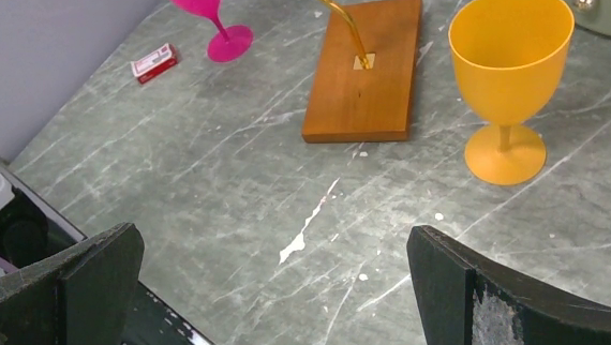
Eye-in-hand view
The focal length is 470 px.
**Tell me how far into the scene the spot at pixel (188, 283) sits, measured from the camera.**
502 mm

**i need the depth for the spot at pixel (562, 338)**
67 mm

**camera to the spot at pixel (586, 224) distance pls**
411 mm

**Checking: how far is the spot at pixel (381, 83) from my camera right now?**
540 mm

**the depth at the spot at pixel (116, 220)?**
584 mm

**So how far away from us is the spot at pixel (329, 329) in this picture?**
430 mm

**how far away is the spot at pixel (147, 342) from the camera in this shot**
479 mm

